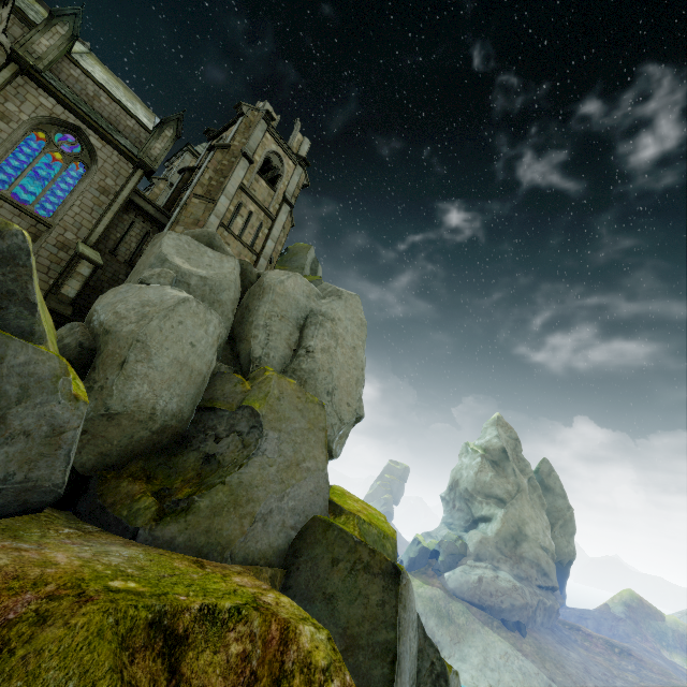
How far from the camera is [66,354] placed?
10.9 m

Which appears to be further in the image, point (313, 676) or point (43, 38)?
point (43, 38)

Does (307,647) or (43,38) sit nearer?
(307,647)

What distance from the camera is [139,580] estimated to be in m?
6.48

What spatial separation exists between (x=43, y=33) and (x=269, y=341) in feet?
61.6

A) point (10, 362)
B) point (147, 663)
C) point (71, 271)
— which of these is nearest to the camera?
point (147, 663)

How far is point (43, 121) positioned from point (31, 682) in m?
22.8

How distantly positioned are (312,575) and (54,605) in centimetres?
685

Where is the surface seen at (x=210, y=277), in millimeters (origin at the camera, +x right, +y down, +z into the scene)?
(-6211, -3093, 16094)

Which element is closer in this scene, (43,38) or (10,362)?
(10,362)

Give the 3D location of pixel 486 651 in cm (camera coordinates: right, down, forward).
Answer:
(1456, 3125, 3491)

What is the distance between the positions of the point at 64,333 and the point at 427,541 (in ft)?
181

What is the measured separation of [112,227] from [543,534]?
61.6 metres

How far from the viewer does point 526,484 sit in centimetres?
5291

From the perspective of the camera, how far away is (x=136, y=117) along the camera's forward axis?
905 inches

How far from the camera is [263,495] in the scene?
11.0 metres

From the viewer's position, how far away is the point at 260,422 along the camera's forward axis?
1228cm

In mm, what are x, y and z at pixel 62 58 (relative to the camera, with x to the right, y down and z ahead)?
(-16344, -16594, 20000)

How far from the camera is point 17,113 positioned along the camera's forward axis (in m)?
16.1

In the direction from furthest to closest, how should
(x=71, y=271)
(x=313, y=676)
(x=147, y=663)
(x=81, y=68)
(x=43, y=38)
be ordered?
(x=81, y=68)
(x=43, y=38)
(x=71, y=271)
(x=313, y=676)
(x=147, y=663)

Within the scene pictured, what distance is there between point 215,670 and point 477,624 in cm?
4420

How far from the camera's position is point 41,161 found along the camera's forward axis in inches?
836

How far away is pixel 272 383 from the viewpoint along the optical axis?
1378cm
